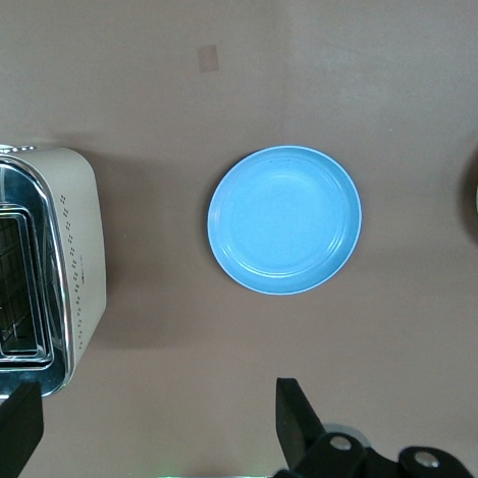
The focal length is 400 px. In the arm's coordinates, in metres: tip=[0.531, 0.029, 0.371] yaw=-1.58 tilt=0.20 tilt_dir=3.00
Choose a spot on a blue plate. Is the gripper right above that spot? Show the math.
Blue plate: at (285, 220)
Going straight down, the gripper lands at: (186, 204)
Offset right in the image ≈ 0.132 m
Offset up in the image ≈ -0.023 m
Image right, in the arm's axes = (cos(yaw), sin(yaw)) = (cos(-1.58), sin(-1.58)) = (-0.009, -1.000)
Image up, in the arm's axes = (-sin(yaw), cos(yaw)) = (1.000, -0.009)
Move = offset right × image right + offset up × image up = 0.132 × (-0.009, -1.000) + (-0.023) × (1.000, -0.009) = (-0.024, -0.132) m
New position = tip + move = (0.531, 0.029) + (-0.024, -0.132) = (0.507, -0.103) m
Distance to move = √((-0.024)² + (-0.132)²) = 0.134 m
Lined up (within 0.02 m)? 0.134 ≥ 0.02, so no
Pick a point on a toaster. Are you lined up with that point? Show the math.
Toaster: at (77, 255)
Going straight down, the gripper lands at: (186, 204)
Offset right in the image ≈ -0.112 m
Offset up in the image ≈ -0.027 m
Image right, in the arm's axes = (cos(yaw), sin(yaw)) = (cos(-1.58), sin(-1.58)) = (-0.009, -1.000)
Image up, in the arm's axes = (-sin(yaw), cos(yaw)) = (1.000, -0.009)
Move = offset right × image right + offset up × image up = -0.112 × (-0.009, -1.000) + (-0.027) × (1.000, -0.009) = (-0.026, 0.112) m
New position = tip + move = (0.531, 0.029) + (-0.026, 0.112) = (0.505, 0.141) m
Distance to move = √((-0.026)² + 0.112²) = 0.115 m
Lined up (within 0.02 m)? 0.115 ≥ 0.02, so no
